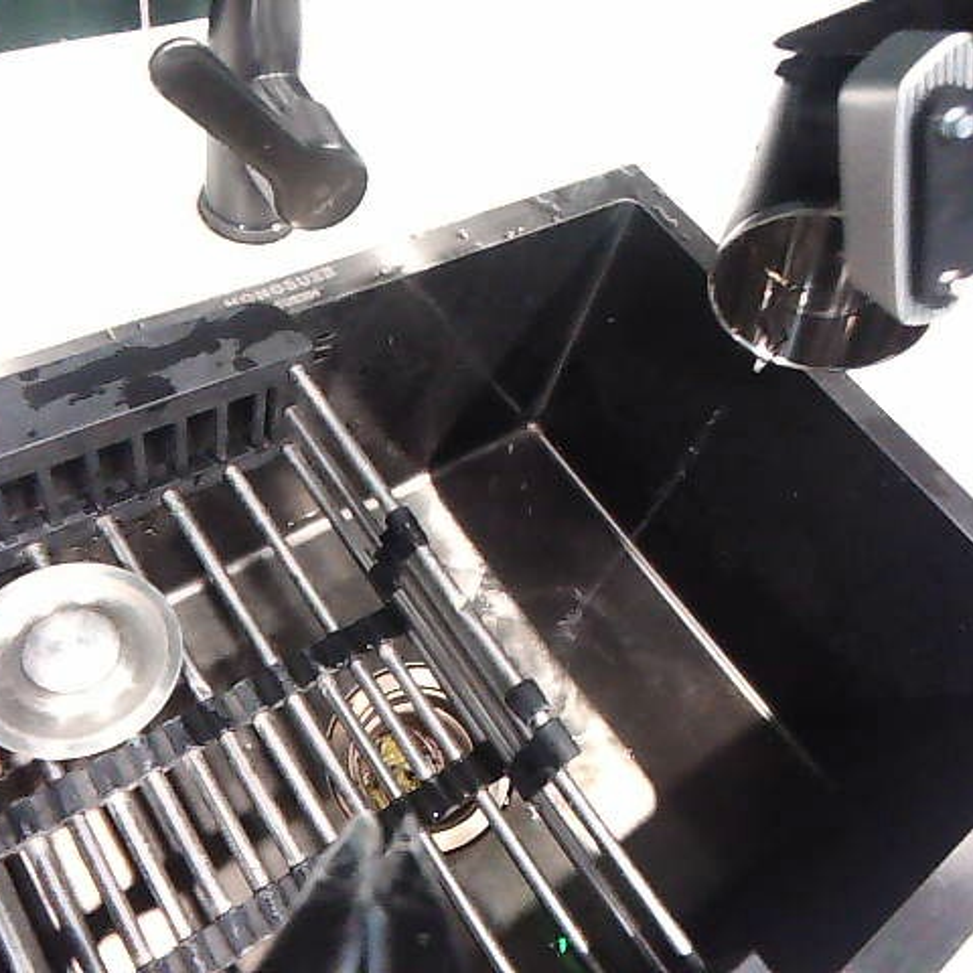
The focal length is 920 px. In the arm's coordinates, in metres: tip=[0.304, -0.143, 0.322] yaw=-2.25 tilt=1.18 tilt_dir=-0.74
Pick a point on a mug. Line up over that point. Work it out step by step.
Mug: at (801, 266)
Spot straight below the gripper: below the image
Gap right in the image: about 0.158 m
Gap up in the image: about 0.277 m
Image right, in the arm's axes = (cos(yaw), sin(yaw)) = (cos(-2.25), sin(-2.25)) = (-0.628, -0.778)
Image up, in the arm's axes = (-sin(yaw), cos(yaw)) = (0.778, -0.628)
Move = gap right * image right + gap up * image up = 0.158 * (-0.628, -0.778) + 0.277 * (0.778, -0.628) = (0.116, -0.297) m
Goal = tip + move = (0.304, -0.143) + (0.116, -0.297) = (0.420, -0.440) m
Length of the move = sqrt(0.116^2 + (-0.297)^2) = 0.319 m
Lined up before moving (within 0.02 m)? 0.319 >= 0.02, so no
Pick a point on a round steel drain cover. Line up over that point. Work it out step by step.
Round steel drain cover: at (69, 661)
Spot straight below the gripper: below the image
Gap right in the image: about -0.117 m
Gap up in the image: about 0.146 m
Image right, in the arm's axes = (cos(yaw), sin(yaw)) = (cos(-2.25), sin(-2.25)) = (-0.628, -0.778)
Image up, in the arm's axes = (-sin(yaw), cos(yaw)) = (0.778, -0.628)
Move = gap right * image right + gap up * image up = -0.117 * (-0.628, -0.778) + 0.146 * (0.778, -0.628) = (0.187, -0.001) m
Goal = tip + move = (0.304, -0.143) + (0.187, -0.001) = (0.491, -0.144) m
Length of the move = sqrt(0.187^2 + (-0.001)^2) = 0.187 m
Lined up before moving (within 0.02 m)? 0.187 >= 0.02, so no
